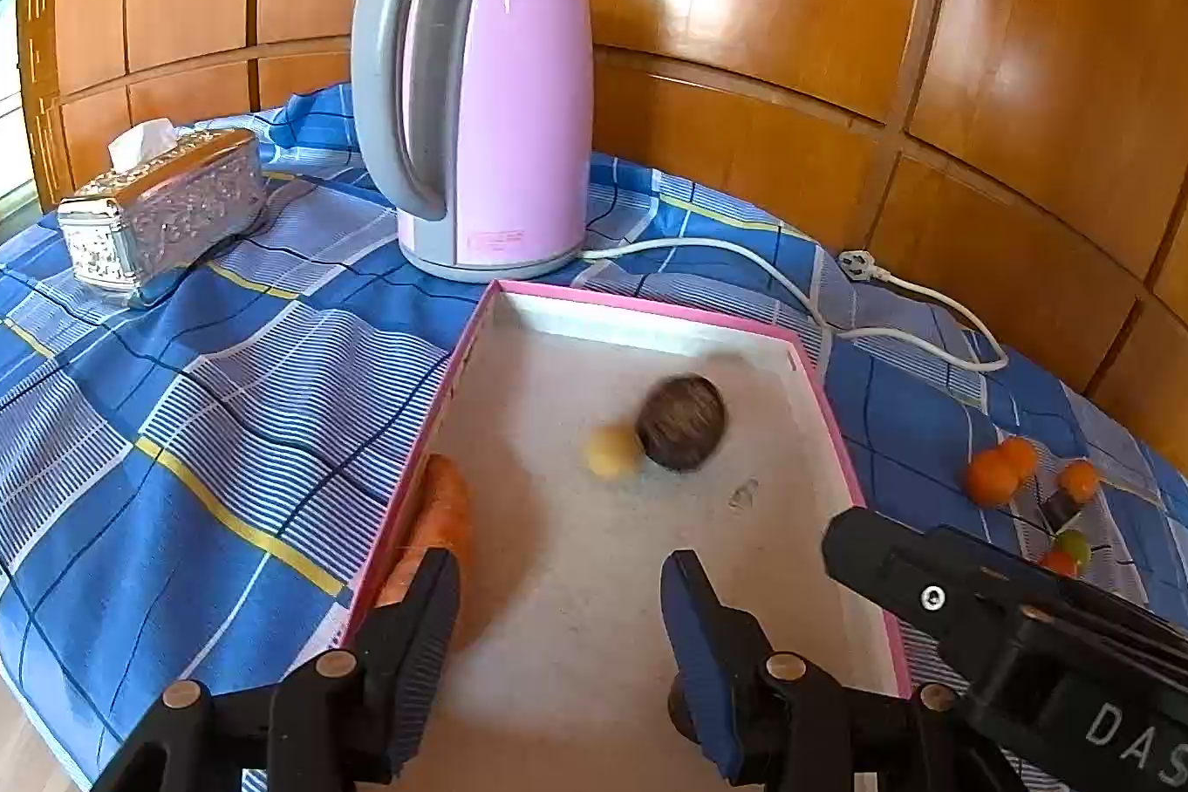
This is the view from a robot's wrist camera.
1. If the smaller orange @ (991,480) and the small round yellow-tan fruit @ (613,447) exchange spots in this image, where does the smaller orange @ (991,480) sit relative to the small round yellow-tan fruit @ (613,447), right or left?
left
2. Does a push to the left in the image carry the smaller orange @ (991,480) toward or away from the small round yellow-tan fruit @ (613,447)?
toward
